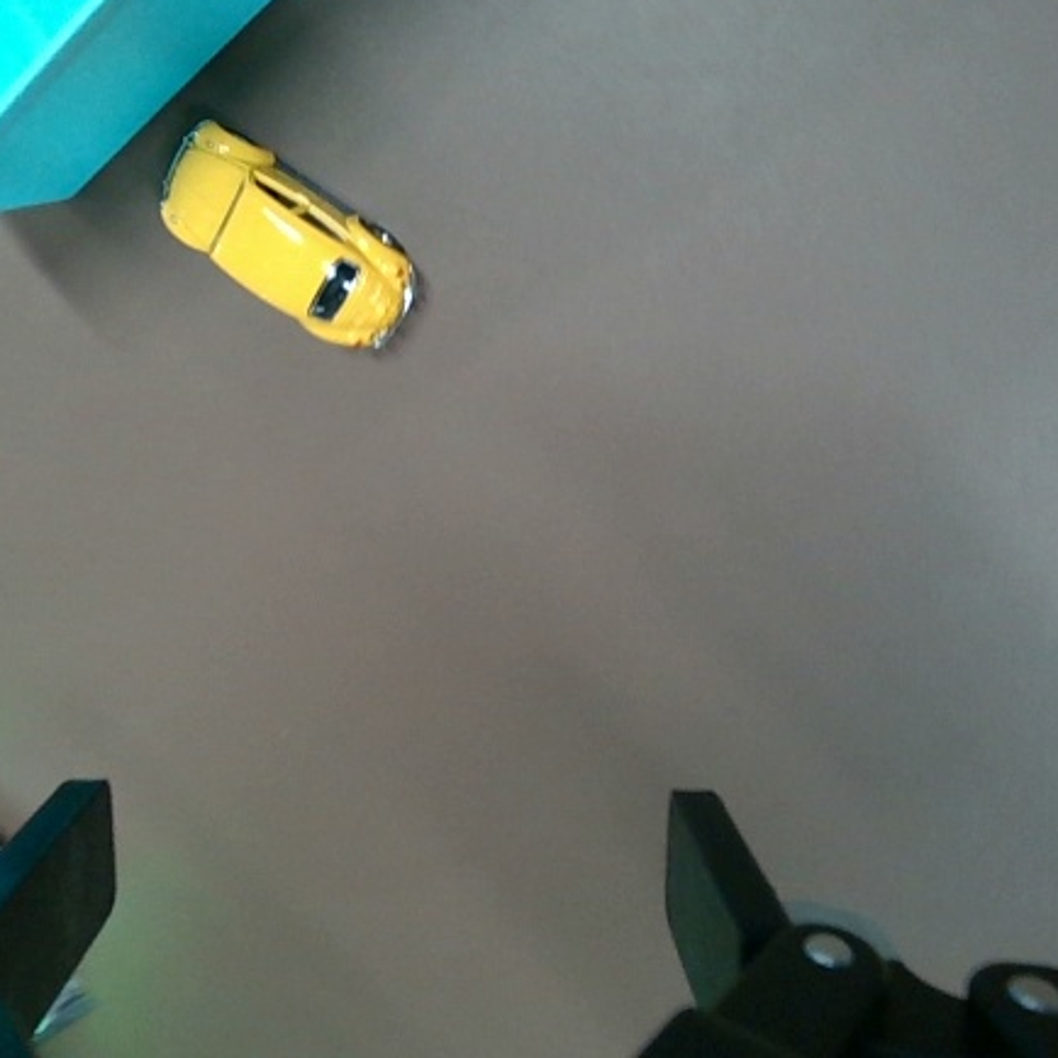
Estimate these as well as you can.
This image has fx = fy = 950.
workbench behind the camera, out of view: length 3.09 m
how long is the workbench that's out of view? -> The workbench is 3.09 m long.
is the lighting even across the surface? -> No, it's uneven, with soft shadows and a faint greenish patch at the lower left.
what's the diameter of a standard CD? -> A standard CD is 120 mm in diameter.
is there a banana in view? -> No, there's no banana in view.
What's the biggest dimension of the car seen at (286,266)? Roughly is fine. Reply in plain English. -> Tip to tip, the car seen at (286,266) measures about 4 in.
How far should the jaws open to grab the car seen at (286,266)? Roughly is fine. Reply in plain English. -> The car seen at (286,266) is approximately 2 in in width.
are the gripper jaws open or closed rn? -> The gripper jaws are open, with a wide gap between them.
